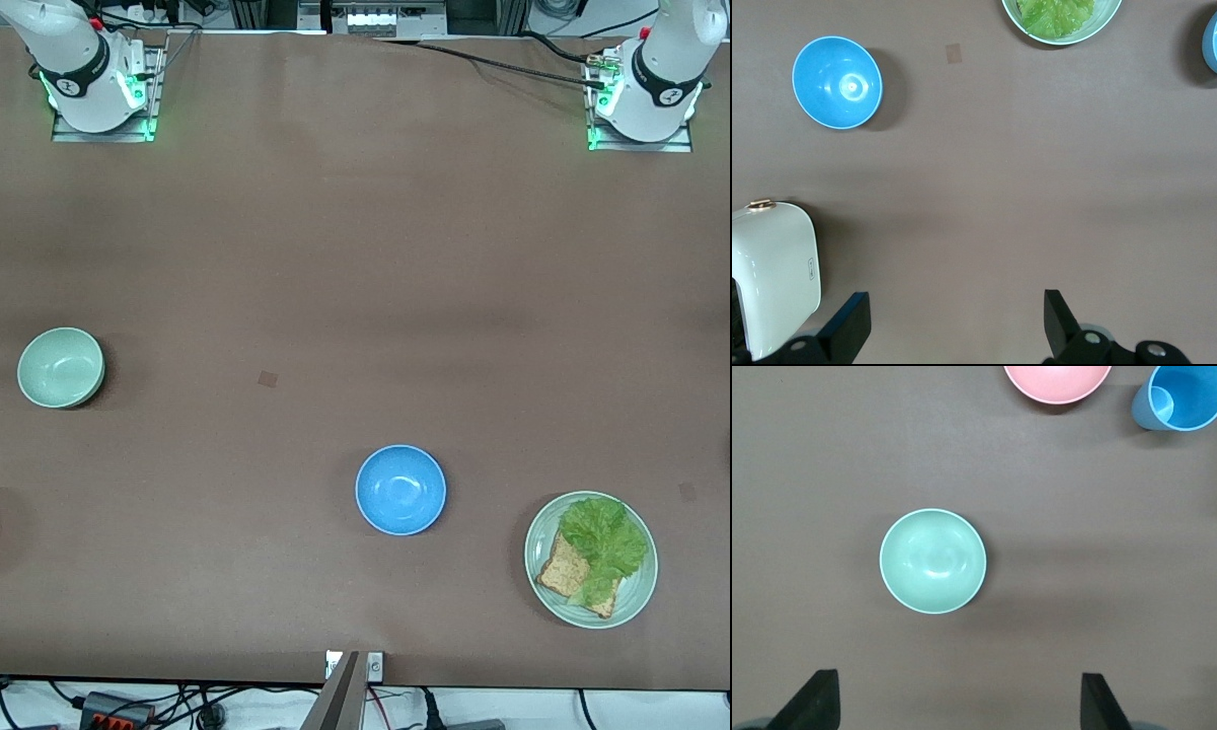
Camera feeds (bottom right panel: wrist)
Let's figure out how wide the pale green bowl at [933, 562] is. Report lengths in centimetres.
13.7cm.
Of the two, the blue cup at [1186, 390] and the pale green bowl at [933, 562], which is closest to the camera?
The blue cup.
